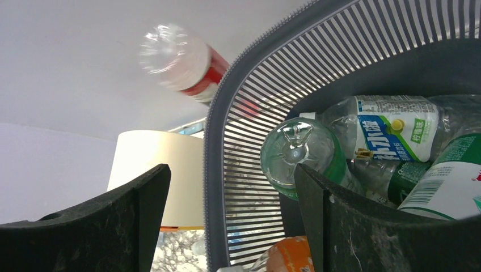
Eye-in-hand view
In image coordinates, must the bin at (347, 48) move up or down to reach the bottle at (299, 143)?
down
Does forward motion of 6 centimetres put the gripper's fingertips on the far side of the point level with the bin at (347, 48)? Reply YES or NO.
NO
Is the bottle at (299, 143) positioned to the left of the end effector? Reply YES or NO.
NO
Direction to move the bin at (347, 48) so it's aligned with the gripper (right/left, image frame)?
left
